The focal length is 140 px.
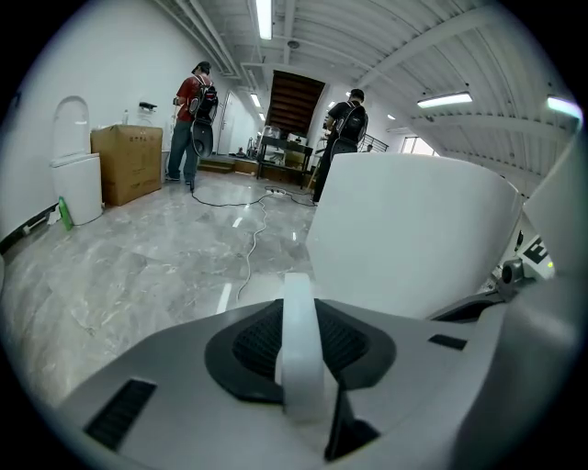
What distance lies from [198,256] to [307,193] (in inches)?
86.89

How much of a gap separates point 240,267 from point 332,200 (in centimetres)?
51.1

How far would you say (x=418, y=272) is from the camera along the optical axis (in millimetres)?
200

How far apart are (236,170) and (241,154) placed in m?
2.58

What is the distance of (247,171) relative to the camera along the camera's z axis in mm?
2923

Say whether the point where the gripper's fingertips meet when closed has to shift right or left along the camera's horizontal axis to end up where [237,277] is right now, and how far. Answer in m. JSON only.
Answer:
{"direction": "left", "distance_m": 0.240}

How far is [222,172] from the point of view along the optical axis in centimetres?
250.3

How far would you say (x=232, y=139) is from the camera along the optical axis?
4164 millimetres

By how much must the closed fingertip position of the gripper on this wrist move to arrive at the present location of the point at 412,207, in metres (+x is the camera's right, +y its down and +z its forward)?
(0.233, -0.109, 0.122)

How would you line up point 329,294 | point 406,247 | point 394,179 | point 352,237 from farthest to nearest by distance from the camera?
1. point 329,294
2. point 352,237
3. point 394,179
4. point 406,247

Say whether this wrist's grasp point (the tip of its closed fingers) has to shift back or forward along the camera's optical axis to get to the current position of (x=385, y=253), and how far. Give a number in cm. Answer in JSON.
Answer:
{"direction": "forward", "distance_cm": 17.7}

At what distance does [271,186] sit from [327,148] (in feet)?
3.66

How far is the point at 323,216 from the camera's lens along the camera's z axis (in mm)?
678

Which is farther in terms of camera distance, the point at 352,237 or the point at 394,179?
the point at 352,237

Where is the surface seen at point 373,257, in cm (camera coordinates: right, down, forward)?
(20.1, 6.1, 32.3)

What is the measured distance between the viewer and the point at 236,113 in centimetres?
365.6

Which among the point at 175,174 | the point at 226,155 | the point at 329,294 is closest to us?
the point at 329,294

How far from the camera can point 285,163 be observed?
114.85 inches

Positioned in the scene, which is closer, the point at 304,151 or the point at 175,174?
the point at 175,174

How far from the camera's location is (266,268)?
0.62 m

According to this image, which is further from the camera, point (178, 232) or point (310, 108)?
point (310, 108)

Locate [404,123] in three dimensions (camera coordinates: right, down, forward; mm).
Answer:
(5445, -5491, 4659)

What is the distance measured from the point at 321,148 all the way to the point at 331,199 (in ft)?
11.34

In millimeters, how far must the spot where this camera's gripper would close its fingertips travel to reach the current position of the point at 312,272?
586

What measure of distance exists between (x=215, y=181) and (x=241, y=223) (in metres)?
1.37

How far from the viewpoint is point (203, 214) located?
89.5 centimetres

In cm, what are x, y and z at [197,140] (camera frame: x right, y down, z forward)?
(-108.4, -104.5, 119.1)
